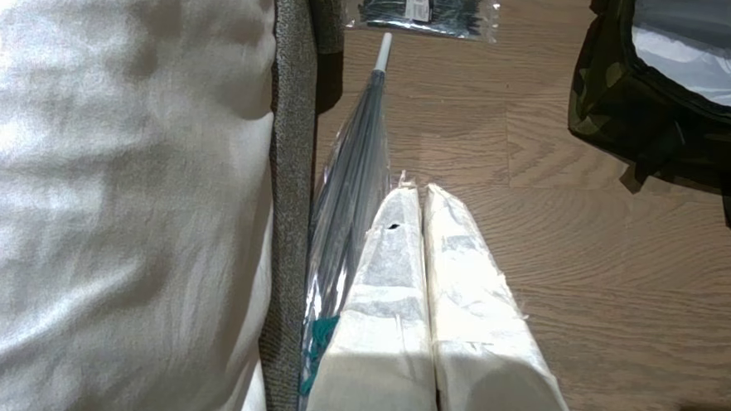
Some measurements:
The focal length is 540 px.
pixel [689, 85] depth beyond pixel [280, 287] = 37 centimetres.
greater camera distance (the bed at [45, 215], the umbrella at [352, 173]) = The umbrella.
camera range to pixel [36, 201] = 15 centimetres.
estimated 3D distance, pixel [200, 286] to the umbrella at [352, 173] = 49 centimetres.
